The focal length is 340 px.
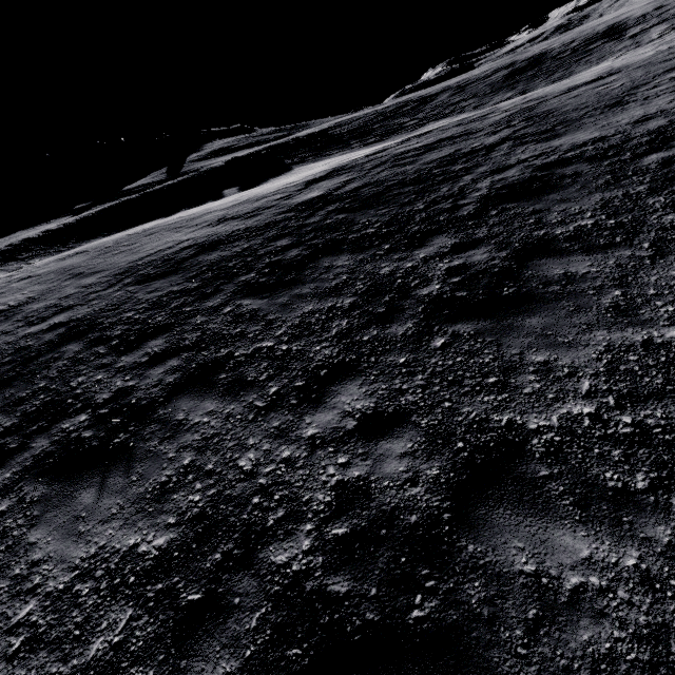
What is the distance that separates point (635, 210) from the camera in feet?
18.8

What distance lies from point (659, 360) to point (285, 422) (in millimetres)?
4144

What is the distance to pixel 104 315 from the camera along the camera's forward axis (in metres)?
7.80

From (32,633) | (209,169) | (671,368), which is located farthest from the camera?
(209,169)

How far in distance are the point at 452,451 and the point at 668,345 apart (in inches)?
106

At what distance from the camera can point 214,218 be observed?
1316 centimetres

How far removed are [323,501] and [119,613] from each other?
76.3 inches

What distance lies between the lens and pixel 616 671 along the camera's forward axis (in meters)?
2.04

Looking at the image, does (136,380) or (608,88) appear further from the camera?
(608,88)

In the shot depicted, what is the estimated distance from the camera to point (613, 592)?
2309 mm

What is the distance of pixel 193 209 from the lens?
68.9 feet

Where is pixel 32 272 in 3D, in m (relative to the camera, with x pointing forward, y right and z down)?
(14.10, -12.76, -2.71)

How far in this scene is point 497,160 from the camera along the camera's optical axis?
9477 mm

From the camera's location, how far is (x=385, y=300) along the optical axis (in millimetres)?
5590

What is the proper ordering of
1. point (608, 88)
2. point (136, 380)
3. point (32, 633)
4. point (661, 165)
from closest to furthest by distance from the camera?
point (32, 633) → point (136, 380) → point (661, 165) → point (608, 88)

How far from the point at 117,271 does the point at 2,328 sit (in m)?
3.11

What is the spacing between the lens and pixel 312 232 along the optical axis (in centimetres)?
883

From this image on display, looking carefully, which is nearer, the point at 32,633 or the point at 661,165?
the point at 32,633

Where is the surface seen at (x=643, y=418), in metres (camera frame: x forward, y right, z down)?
(3.15, 2.86, 0.75)

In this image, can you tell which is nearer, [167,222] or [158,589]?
[158,589]

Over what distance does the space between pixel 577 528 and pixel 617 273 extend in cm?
375

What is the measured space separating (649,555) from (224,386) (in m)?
4.67

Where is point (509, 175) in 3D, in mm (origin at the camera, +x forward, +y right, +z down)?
(8328, 4255, -3995)
